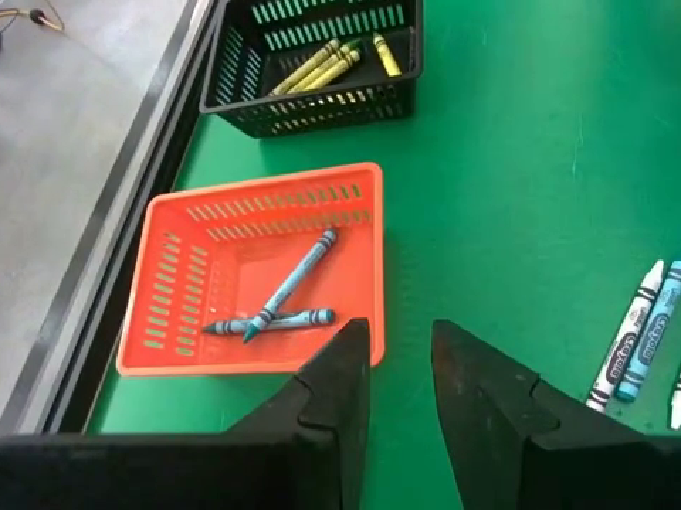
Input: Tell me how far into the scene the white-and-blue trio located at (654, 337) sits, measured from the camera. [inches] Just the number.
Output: 8.7
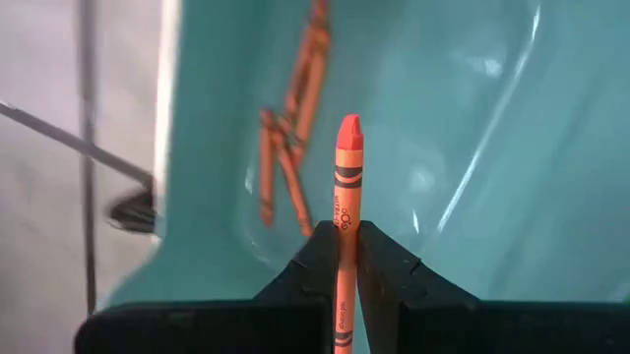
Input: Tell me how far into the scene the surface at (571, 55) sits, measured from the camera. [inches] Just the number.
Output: 6.5
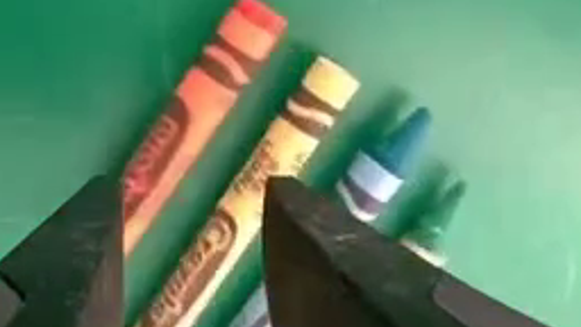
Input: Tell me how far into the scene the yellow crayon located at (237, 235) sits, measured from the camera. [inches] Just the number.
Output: 5.3
